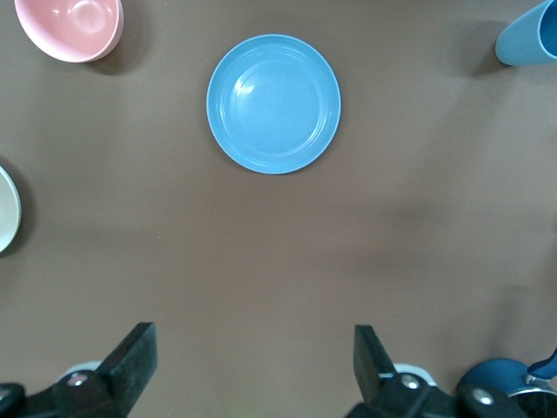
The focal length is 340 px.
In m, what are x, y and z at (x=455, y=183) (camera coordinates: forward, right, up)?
(0.548, 0.286, 0.044)

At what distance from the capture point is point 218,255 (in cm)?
58.1

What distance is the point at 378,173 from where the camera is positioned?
0.55 metres

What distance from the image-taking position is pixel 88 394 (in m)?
0.10

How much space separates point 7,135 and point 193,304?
409mm

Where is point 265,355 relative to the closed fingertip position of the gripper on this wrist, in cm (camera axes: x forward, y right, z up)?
(46.4, -1.7, -21.2)

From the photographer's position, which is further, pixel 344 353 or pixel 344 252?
pixel 344 353

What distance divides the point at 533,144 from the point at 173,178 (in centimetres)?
58.2

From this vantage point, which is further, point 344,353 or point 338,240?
point 344,353

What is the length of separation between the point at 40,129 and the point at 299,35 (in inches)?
17.07

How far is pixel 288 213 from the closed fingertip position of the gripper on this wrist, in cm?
40.3

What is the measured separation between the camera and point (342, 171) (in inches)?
21.46

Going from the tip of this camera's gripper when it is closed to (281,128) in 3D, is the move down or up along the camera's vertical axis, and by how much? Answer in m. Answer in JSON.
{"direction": "up", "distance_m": 0.187}

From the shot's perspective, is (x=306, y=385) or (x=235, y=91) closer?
(x=235, y=91)

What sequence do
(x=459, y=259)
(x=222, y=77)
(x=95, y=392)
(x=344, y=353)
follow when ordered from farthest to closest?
(x=344, y=353), (x=459, y=259), (x=222, y=77), (x=95, y=392)

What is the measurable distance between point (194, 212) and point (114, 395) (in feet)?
1.52

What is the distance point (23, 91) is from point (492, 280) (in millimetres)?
835

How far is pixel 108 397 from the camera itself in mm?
99

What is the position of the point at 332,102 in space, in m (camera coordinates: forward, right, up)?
(0.508, 0.077, 0.163)

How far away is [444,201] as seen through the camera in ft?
1.82

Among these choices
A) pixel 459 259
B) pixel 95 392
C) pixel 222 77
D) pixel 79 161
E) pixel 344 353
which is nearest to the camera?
pixel 95 392

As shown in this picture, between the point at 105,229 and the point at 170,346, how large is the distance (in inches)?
9.64

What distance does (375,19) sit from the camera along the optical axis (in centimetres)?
49.2

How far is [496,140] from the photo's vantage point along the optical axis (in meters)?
0.53

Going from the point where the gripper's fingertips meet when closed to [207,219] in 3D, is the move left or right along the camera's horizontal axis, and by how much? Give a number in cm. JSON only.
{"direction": "left", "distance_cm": 11.2}

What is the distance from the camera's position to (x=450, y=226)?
0.56 m

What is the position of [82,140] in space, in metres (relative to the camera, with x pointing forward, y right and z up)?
(0.536, -0.319, 0.112)
